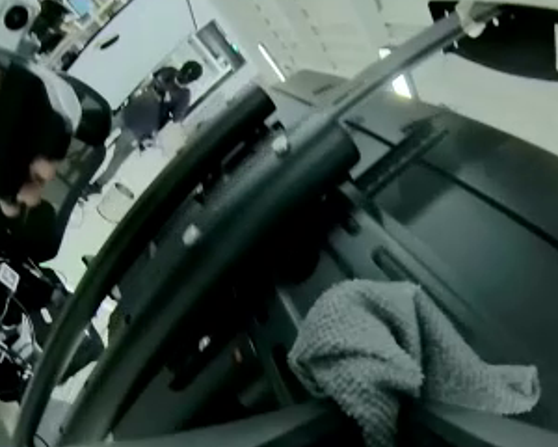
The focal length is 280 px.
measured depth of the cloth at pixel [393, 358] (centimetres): 8.1
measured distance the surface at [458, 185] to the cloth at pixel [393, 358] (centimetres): 24.6
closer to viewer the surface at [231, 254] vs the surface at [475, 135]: surface at [231, 254]
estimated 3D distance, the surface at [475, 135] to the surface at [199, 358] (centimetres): 42.6
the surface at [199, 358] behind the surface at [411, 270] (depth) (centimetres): 15.8
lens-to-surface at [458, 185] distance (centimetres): 25.5
